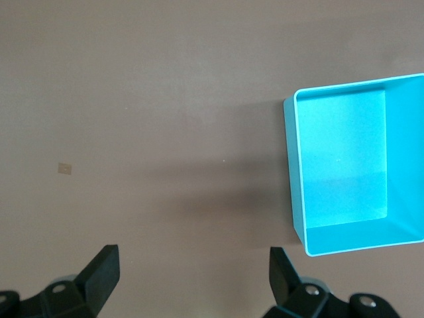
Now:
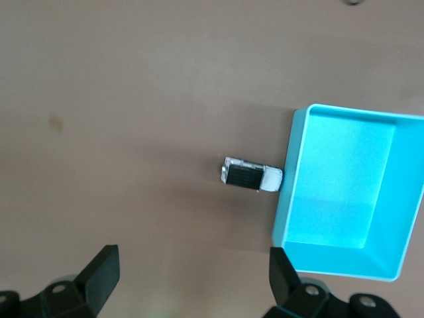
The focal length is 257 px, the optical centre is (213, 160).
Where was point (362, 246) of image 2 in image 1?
[385, 215]
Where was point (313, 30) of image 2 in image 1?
[281, 22]
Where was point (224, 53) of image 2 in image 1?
[203, 65]
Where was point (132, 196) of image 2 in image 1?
[150, 220]
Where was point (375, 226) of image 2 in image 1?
[392, 192]
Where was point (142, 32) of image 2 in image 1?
[123, 66]
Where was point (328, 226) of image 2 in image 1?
[346, 203]
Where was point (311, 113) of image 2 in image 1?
[298, 99]
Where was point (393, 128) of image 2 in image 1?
[383, 93]
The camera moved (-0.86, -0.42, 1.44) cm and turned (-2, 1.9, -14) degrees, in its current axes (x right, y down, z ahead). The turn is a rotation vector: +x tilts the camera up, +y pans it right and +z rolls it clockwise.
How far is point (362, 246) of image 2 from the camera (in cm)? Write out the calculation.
Same point in image 1: (385, 215)
Lens distortion: small
With the camera's turn undone = (385, 215) rotated by (2, -1.9, 14) degrees = (355, 242)
Disparity in x = 355 - 362 = -7 px, too small to triangulate
Depth by eye ≈ 59.3 cm
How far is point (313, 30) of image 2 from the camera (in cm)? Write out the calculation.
Same point in image 1: (281, 22)
Lens distortion: small
With the camera's turn undone = (281, 22) rotated by (2, -1.9, 14) degrees = (306, 32)
Disparity in x = 306 - 313 = -7 px, too small to triangulate
Depth by eye ≈ 49.9 cm
